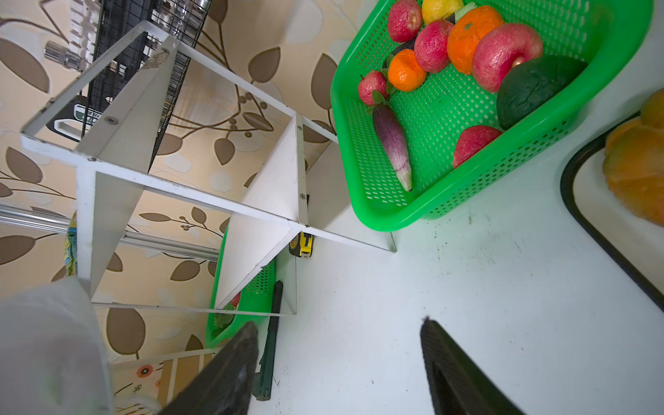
depth of point (278,53)
Roughly is fine.
around 477 millimeters
depth of point (497,63)
Roughly is fine.
around 239 millimeters
depth of point (384,277)
Roughly is fine.
around 342 millimeters
